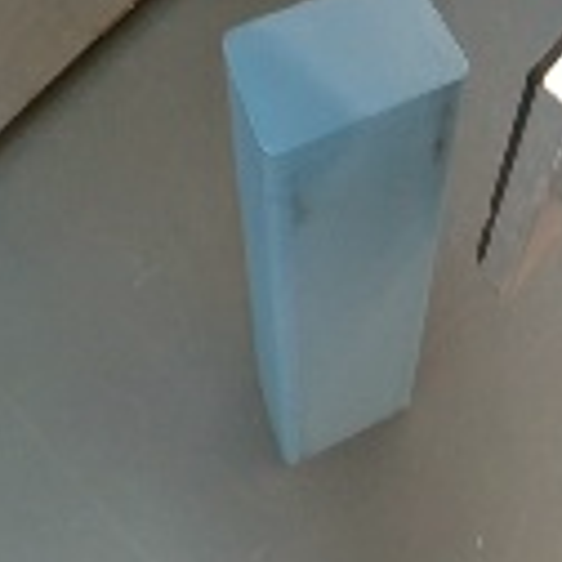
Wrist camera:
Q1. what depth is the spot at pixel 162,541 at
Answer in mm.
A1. 193

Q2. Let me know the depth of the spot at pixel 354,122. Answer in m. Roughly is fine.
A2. 0.12

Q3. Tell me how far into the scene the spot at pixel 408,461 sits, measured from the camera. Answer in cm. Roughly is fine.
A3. 20

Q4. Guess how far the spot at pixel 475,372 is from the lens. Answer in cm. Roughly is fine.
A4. 21

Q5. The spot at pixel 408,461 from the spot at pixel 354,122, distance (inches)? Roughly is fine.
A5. 4

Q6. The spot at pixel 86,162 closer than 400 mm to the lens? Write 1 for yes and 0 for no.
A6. 1

